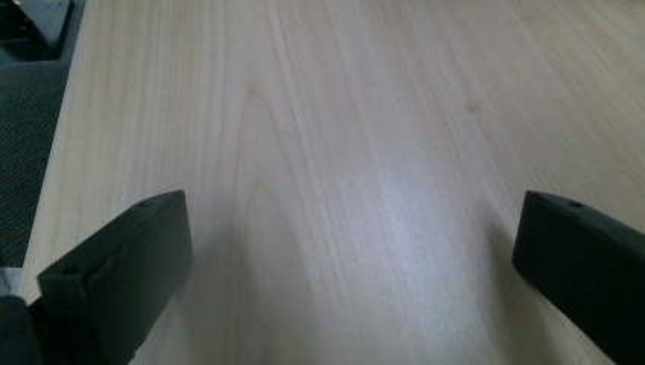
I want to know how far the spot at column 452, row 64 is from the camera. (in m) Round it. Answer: 0.13 metres
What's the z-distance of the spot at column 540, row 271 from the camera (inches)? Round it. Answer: 3 inches
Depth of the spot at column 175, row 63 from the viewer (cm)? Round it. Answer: 13 centimetres
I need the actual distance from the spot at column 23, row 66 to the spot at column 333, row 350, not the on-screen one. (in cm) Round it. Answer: 28 centimetres
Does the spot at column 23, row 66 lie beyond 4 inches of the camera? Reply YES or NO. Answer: YES
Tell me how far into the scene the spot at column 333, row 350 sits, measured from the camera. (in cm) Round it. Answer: 8 centimetres
